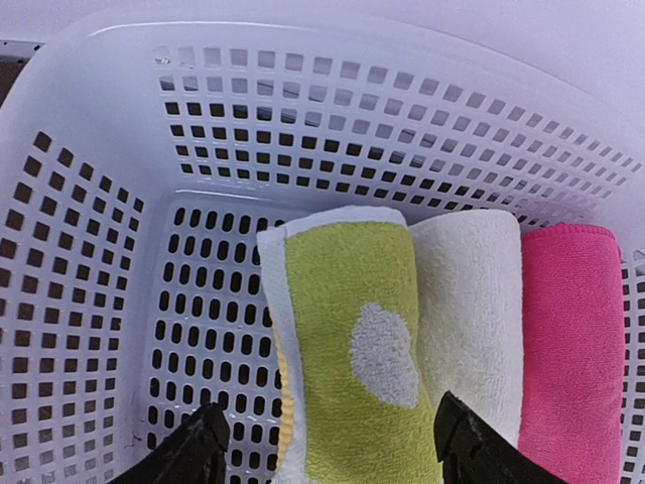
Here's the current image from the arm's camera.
[request] Does the white basket near (177, 130) come after or before the image centre in a left-to-right scan? Return JSON.
[reply] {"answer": "before"}
[request] In a selfie-style mirrored version of this photo, is the white basket near (177, 130) on the left side? Return JSON.
[reply] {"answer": "no"}
[request] Suppose the pink roll near (574, 330) moved straight down the image without any sideways drift. Would it end up in the left half of the frame? Return JSON.
[reply] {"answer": "no"}
[request] To get closer to the pink roll near (574, 330), which way should the gripper slide sideways in the camera's view, right or left? Return JSON.
[reply] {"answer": "right"}
